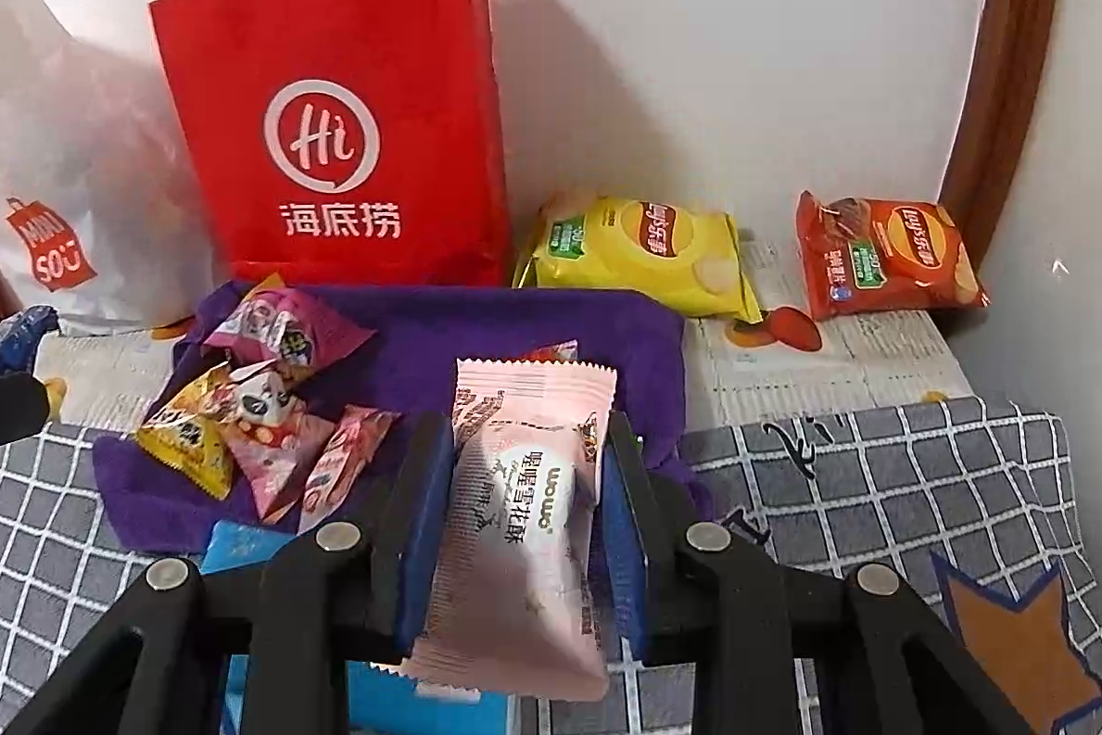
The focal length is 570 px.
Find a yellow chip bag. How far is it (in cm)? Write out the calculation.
Pixel: (674, 253)
Endpoints: (538, 237), (741, 270)
Size in pixels = √((741 - 538)² + (270 - 237)²) = 206 px
Real size ≈ 16.2 cm
Distance from the camera = focal length · real size / size in pixels = 570 · 16.2 / 206 = 44.8 cm
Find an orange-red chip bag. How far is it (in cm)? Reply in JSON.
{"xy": [869, 253], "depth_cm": 42.0}
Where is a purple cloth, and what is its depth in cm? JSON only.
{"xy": [426, 324], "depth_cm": 41.8}
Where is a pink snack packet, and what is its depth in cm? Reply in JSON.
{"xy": [509, 626], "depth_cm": 9.4}
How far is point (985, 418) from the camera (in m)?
0.32
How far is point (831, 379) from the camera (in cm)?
37.2
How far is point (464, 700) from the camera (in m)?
0.18
